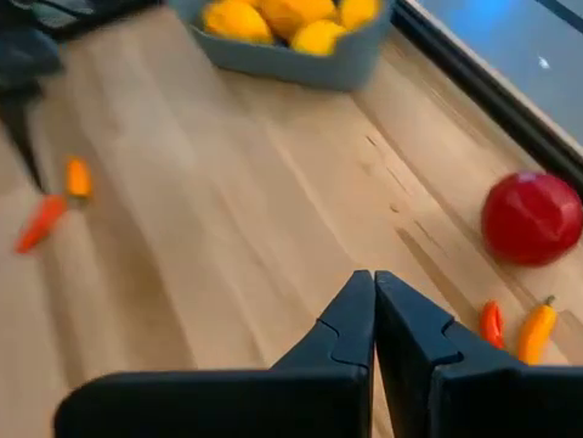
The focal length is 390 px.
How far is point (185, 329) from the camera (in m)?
0.29
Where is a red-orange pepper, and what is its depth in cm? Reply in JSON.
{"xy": [492, 323], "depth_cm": 27.0}
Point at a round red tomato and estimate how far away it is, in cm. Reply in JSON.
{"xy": [532, 211], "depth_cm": 25.9}
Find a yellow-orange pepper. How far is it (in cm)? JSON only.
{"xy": [541, 323], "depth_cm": 26.7}
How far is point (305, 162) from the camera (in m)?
0.35
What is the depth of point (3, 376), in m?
0.28
